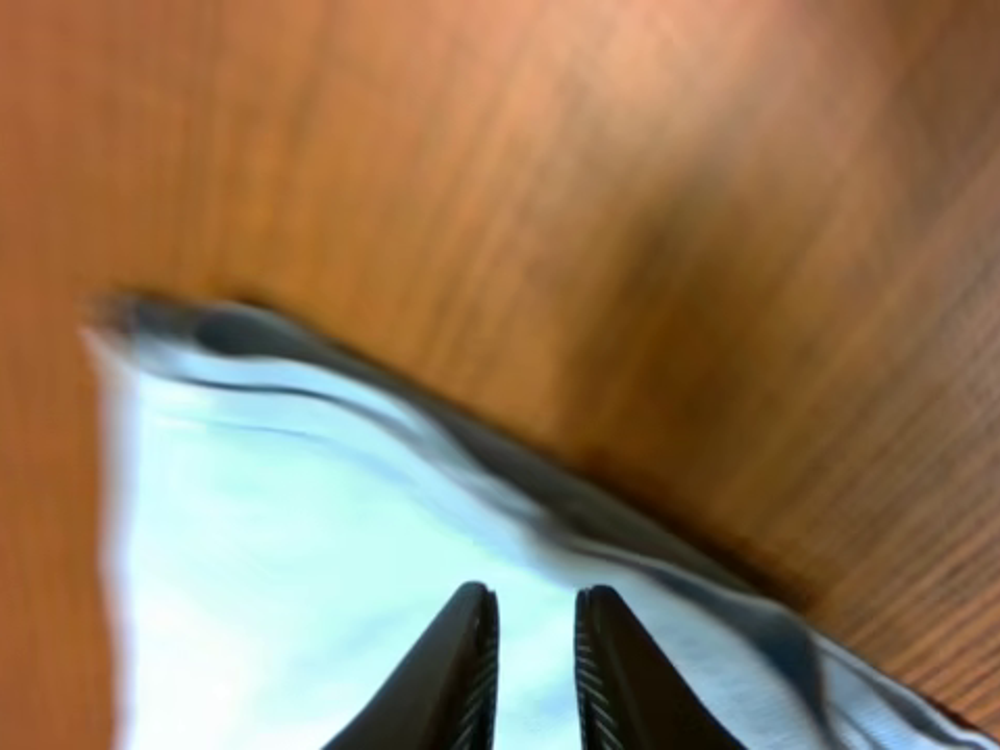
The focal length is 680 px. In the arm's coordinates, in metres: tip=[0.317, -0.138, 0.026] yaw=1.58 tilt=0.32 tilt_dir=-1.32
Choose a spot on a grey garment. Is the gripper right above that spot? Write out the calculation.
Grey garment: at (190, 342)
Where the gripper would land: (588, 488)
Error right in the image ≈ -0.081 m
Error up in the image ≈ 0.017 m
Image right, in the arm's axes = (cos(yaw), sin(yaw)) = (cos(1.58), sin(1.58)) = (-0.009, 1.000)
Image up, in the arm's axes = (-sin(yaw), cos(yaw)) = (-1.000, -0.009)
Move = error right × image right + error up × image up = -0.081 × (-0.009, 1.000) + 0.017 × (-1.000, -0.009) = (-0.016, -0.081) m
New position = tip + move = (0.317, -0.138) + (-0.016, -0.081) = (0.301, -0.219) m
Length of the move = √((-0.016)² + (-0.081)²) = 0.083 m
Lined up (within 0.02 m)? 0.083 ≥ 0.02, so no
